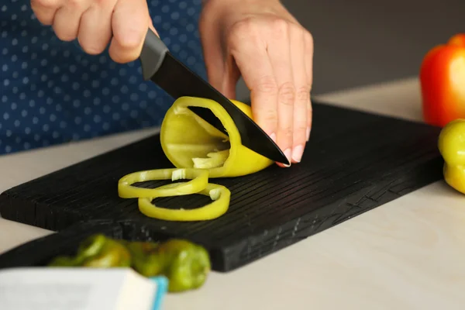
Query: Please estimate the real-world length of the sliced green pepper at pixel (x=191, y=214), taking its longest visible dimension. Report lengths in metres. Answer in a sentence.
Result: It's about 0.054 metres long.
